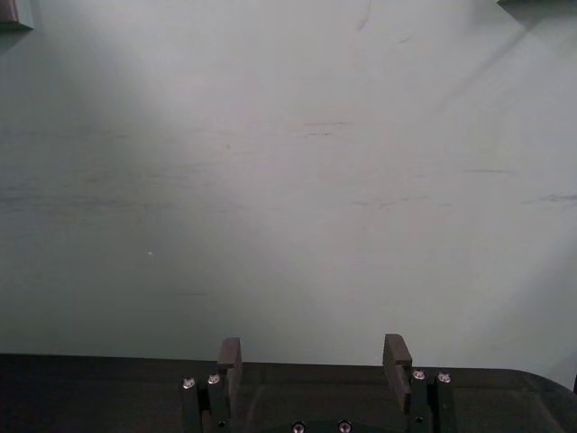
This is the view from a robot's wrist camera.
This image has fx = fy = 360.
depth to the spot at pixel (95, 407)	14 in
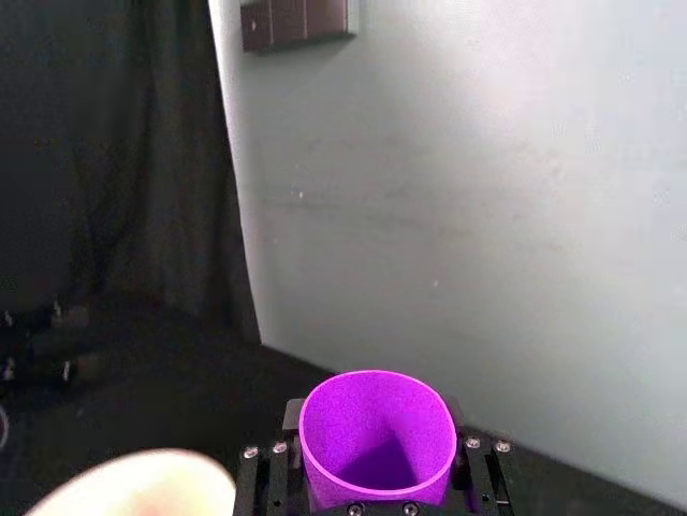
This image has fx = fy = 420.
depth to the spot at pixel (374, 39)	29 in
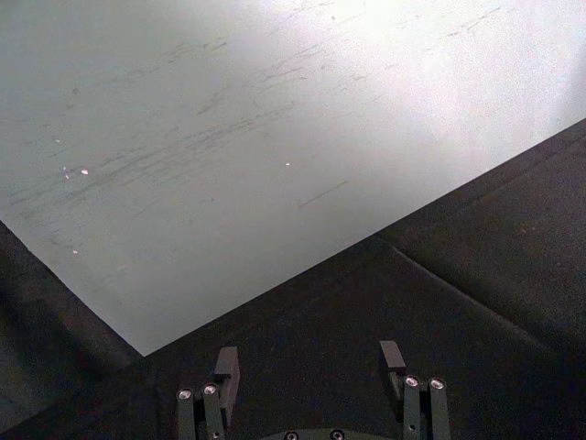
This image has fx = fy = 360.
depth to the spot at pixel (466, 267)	13 in
